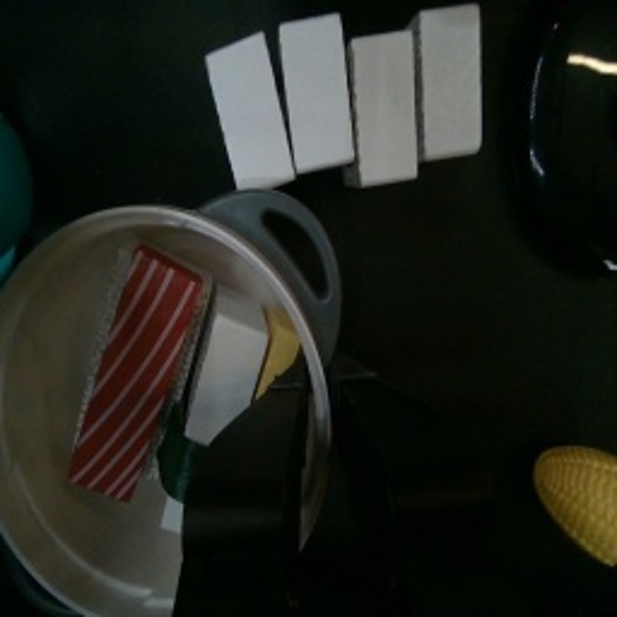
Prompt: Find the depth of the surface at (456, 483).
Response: ~7.1 cm

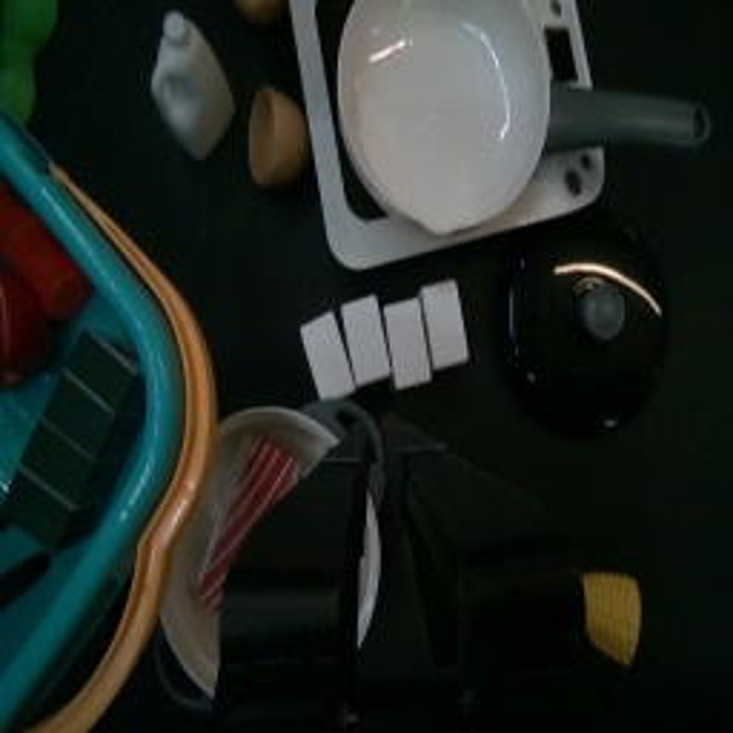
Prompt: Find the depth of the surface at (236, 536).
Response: ~24.8 cm

